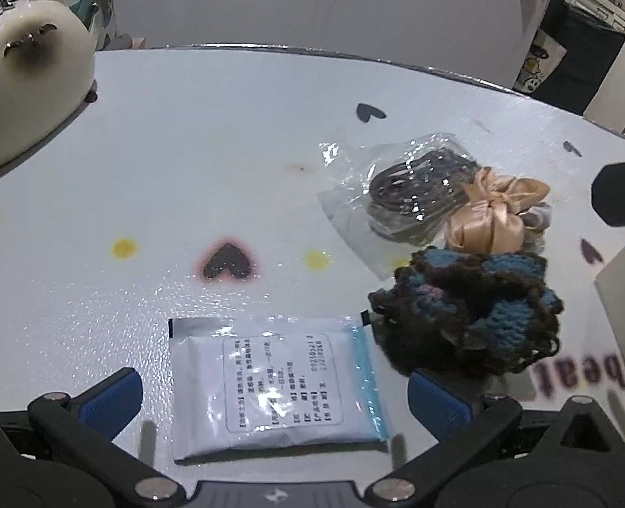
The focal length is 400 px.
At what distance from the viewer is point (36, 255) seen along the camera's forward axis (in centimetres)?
20.1

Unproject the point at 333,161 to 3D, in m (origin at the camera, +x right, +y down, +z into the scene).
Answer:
(0.016, -0.067, 0.288)

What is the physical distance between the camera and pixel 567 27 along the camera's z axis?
928 millimetres

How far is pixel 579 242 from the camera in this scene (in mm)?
291

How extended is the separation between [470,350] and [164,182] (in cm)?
20.9

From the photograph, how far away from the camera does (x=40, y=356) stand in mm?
166

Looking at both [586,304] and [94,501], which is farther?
[586,304]

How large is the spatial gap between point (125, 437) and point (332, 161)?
224mm

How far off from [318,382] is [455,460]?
0.113m

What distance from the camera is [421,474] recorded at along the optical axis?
0.065 m

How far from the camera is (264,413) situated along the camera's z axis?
0.163m

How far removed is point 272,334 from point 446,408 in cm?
10.1

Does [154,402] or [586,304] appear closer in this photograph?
[154,402]

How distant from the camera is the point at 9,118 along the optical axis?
21.8 cm

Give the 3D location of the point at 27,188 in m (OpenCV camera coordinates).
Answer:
(-0.200, -0.050, 0.231)

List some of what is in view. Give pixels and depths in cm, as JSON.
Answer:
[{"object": "table", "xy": [222, 154], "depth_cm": 27.5}, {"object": "flat white packet", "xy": [276, 394], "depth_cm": 17.0}, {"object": "peach satin bow", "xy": [489, 208], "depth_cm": 23.6}]

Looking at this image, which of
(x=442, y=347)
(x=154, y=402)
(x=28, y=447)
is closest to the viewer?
(x=28, y=447)

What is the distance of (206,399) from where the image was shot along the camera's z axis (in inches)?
6.50
